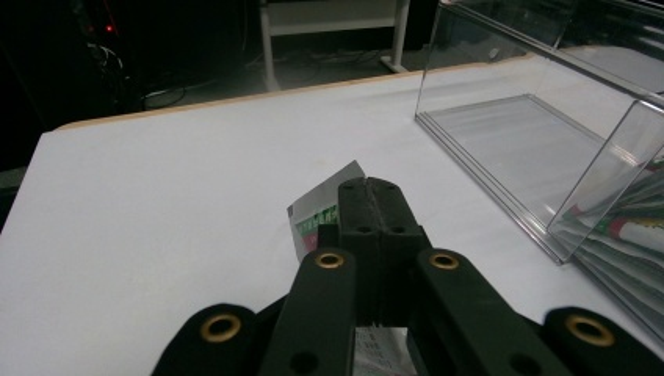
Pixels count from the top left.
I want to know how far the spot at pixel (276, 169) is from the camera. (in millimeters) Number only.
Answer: 275
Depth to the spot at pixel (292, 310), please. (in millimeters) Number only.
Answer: 57
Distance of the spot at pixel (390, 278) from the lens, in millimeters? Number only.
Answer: 82
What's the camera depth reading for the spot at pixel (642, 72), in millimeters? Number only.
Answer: 274
